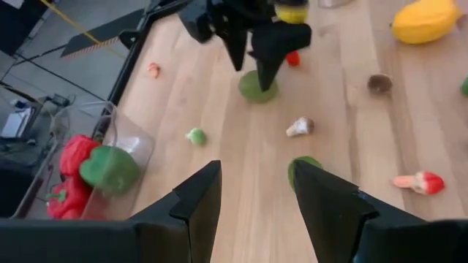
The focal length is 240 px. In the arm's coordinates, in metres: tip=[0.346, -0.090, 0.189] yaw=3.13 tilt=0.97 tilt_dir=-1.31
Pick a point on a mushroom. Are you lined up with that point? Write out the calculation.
Mushroom: at (426, 183)
Spot straight below the gripper: (311, 238)
Gap right in the picture ≈ 0.121 m
Gap up in the picture ≈ 0.040 m
Picture right, in the arm's axes = (cos(yaw), sin(yaw)) = (cos(3.13), sin(3.13)) = (-1.000, 0.012)
Picture up, in the arm's axes = (-sin(yaw), cos(yaw)) = (-0.012, -1.000)
Move = gap right · picture right + gap up · picture up = 0.121 · (-1.000, 0.012) + 0.040 · (-0.012, -1.000) = (-0.121, -0.039) m
New position = tip + move = (0.346, -0.090) + (-0.121, -0.039) = (0.225, -0.129) m
Length of the move = √((-0.121)² + (-0.039)²) = 0.127 m
Lined up (within 0.02 m)? 0.127 ≥ 0.02, so no
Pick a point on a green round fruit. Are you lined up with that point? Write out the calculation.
Green round fruit: at (252, 93)
Spot straight below the gripper: (311, 238)
Gap right in the picture ≈ -0.051 m
Gap up in the picture ≈ 0.209 m
Picture right, in the arm's axes = (cos(yaw), sin(yaw)) = (cos(3.13), sin(3.13)) = (-1.000, 0.012)
Picture up, in the arm's axes = (-sin(yaw), cos(yaw)) = (-0.012, -1.000)
Move = gap right · picture right + gap up · picture up = -0.051 · (-1.000, 0.012) + 0.209 · (-0.012, -1.000) = (0.048, -0.210) m
New position = tip + move = (0.346, -0.090) + (0.048, -0.210) = (0.394, -0.300) m
Length of the move = √(0.048² + (-0.210)²) = 0.215 m
Lined up (within 0.02 m)? 0.215 ≥ 0.02, so no
